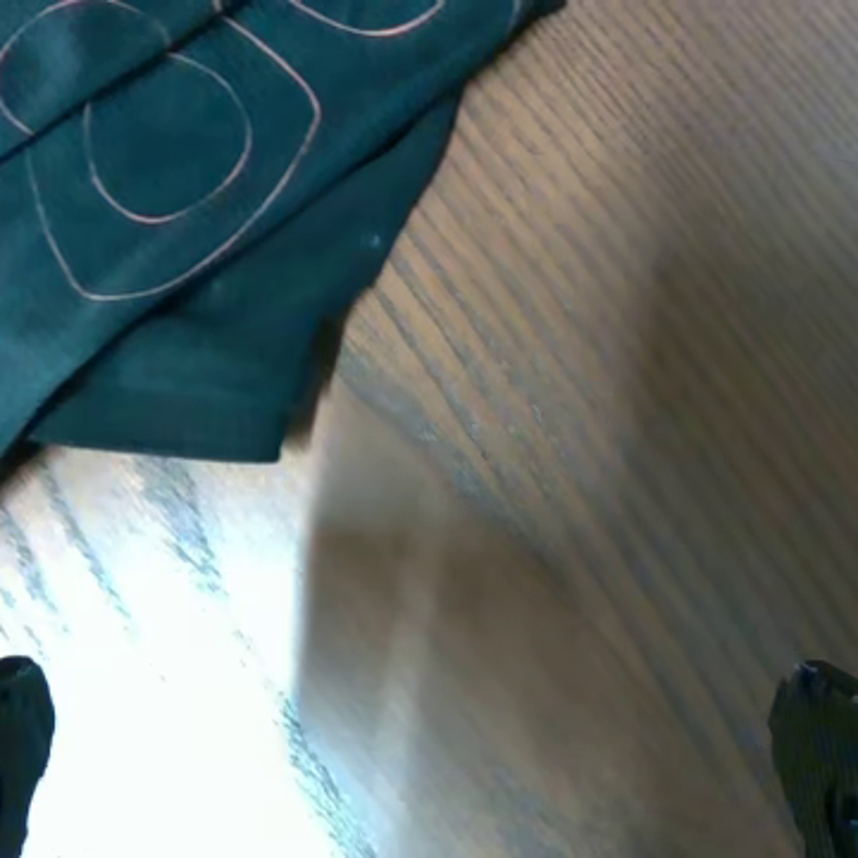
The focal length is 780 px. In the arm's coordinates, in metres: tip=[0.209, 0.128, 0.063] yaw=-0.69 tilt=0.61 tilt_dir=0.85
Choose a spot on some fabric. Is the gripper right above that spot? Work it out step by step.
Fabric: pixel (27, 213)
Going straight down, the gripper lands at: (403, 635)
Gap right in the image ≈ -0.078 m
Gap up in the image ≈ 0.085 m
Image right, in the arm's axes = (cos(yaw), sin(yaw)) = (cos(-0.69), sin(-0.69)) = (0.771, -0.637)
Image up, in the arm's axes = (-sin(yaw), cos(yaw)) = (0.637, 0.771)
Move = gap right × image right + gap up × image up = -0.078 × (0.771, -0.637) + 0.085 × (0.637, 0.771) = (-0.006, 0.115) m
Goal = tip + move = (0.209, 0.128) + (-0.006, 0.115) = (0.203, 0.243) m
Length of the move = √((-0.006)² + 0.115²) = 0.115 m
Lined up (within 0.02 m)? 0.115 ≥ 0.02, so no
